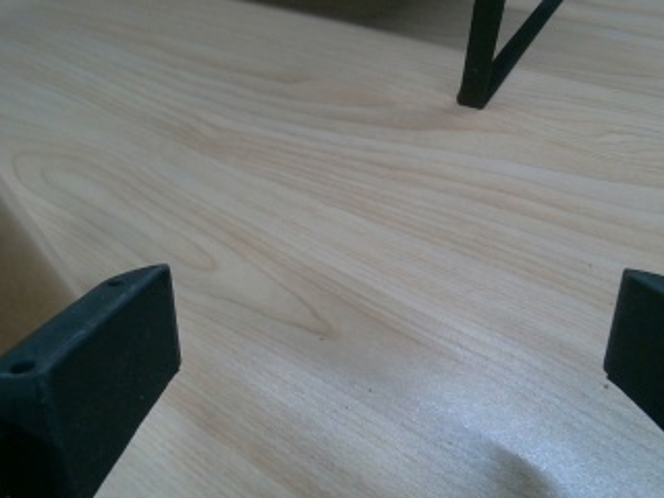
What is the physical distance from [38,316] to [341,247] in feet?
0.36

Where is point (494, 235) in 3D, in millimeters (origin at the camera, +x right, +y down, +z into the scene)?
(70, -6, 191)

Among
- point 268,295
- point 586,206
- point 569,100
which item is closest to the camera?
point 268,295

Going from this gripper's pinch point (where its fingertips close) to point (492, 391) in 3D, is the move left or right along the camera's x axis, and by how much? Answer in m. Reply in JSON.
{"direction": "right", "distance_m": 0.039}

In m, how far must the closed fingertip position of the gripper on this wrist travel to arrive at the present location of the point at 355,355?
0.06

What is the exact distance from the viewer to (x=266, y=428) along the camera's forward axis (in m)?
0.14

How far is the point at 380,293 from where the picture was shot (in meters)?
0.17

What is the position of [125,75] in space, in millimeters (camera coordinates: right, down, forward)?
(-145, -122, 323)

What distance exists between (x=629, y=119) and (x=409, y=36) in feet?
0.55

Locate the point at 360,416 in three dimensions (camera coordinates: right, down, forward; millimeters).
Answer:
(9, 53, 142)

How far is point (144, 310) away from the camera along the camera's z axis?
8.1 cm

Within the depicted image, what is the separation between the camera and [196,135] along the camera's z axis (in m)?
0.26

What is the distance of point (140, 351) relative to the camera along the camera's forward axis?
0.08 m

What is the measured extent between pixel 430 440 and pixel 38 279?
12.2cm

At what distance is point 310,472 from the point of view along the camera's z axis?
5.18 inches

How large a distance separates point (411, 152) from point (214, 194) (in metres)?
0.10

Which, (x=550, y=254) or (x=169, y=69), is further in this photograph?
(x=169, y=69)

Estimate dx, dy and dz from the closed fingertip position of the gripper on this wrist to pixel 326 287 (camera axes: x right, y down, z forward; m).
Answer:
(-0.015, 0.009, 0.067)

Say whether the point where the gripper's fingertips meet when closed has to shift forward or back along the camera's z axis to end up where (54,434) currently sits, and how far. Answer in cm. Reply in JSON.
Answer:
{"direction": "back", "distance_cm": 5.2}

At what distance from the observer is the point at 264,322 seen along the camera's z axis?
0.555ft

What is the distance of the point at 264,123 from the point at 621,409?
0.726 ft

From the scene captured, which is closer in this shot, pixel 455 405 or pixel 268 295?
pixel 455 405

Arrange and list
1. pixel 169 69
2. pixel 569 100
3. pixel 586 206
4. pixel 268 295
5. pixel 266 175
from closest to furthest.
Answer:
pixel 268 295
pixel 586 206
pixel 266 175
pixel 569 100
pixel 169 69

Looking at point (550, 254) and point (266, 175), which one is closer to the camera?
point (550, 254)

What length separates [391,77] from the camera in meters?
0.29

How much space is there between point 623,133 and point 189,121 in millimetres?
245

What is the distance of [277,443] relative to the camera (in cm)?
13.8
